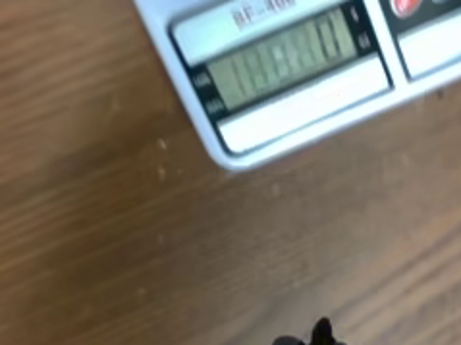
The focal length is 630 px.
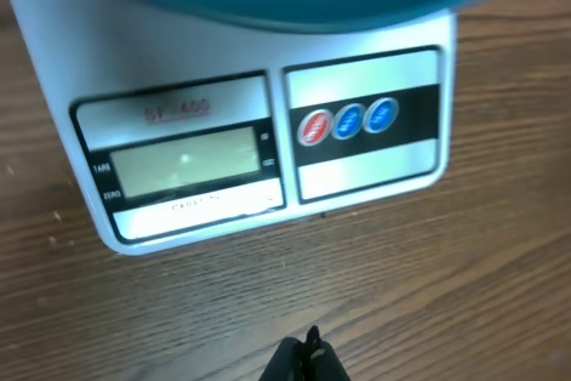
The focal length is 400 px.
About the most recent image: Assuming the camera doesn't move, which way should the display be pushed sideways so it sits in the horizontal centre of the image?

right

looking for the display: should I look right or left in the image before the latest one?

right

